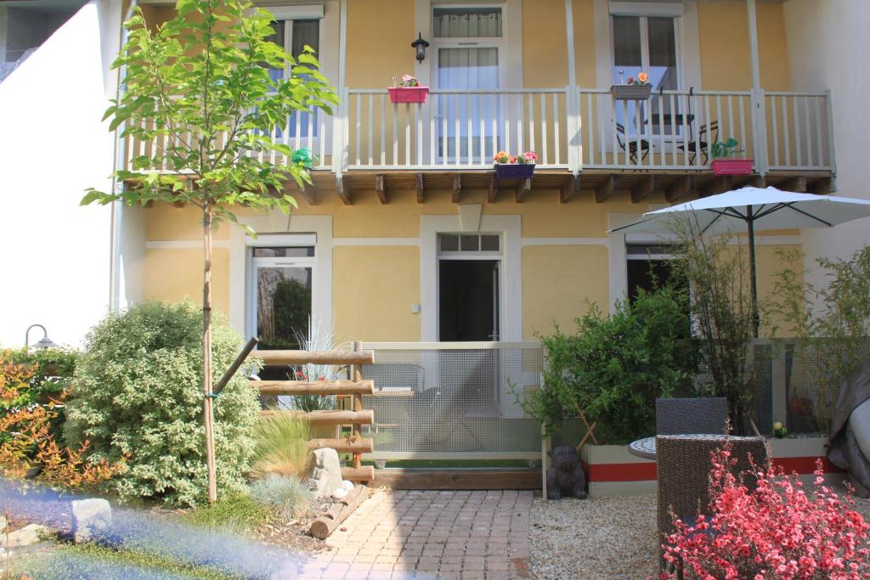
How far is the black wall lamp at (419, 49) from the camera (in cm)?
860.9
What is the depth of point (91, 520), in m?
3.70
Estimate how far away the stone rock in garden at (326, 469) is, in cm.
492.2
